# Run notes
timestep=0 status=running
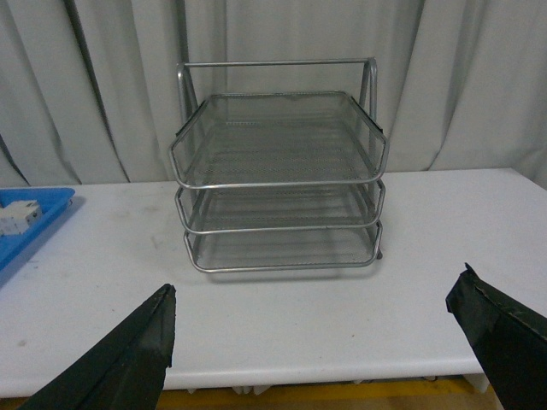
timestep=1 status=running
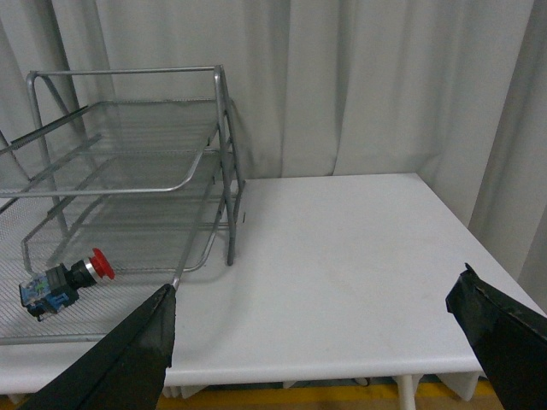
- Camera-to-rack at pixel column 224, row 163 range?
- 20.5 in
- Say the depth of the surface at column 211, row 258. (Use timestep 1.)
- 21.0 in
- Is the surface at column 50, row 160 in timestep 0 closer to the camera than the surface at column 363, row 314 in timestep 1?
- No
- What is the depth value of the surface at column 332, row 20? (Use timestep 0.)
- 23.3 in
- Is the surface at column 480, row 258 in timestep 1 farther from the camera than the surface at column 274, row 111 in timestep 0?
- No
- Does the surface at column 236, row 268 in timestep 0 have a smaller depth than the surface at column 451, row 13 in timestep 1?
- Yes
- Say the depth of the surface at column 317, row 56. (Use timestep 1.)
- 24.4 in
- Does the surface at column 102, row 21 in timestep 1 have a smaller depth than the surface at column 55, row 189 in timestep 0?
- Yes
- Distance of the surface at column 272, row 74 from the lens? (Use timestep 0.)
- 25.3 in
